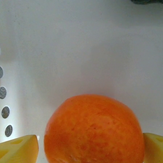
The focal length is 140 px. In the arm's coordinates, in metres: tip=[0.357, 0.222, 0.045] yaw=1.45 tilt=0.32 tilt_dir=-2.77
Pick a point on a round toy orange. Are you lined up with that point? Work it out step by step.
Round toy orange: pixel (94, 127)
Going straight down, the gripper lands at: (89, 140)
Error right in the picture ~ 0.006 m
Error up in the picture ~ 0.019 m
Picture right, in the arm's axes = (cos(yaw), sin(yaw)) = (cos(1.45), sin(1.45)) = (0.121, 0.993)
Picture up, in the arm's axes = (-sin(yaw), cos(yaw)) = (-0.993, 0.121)
Move = error right * picture right + error up * picture up = 0.006 * (0.121, 0.993) + 0.019 * (-0.993, 0.121) = (-0.018, 0.008) m
New position = tip + move = (0.357, 0.222) + (-0.018, 0.008) = (0.339, 0.230) m
Length of the move = sqrt((-0.018)**2 + 0.008**2) = 0.01970 m
Lined up (within 0.02 m)? 0.01970 < 0.02, so yes
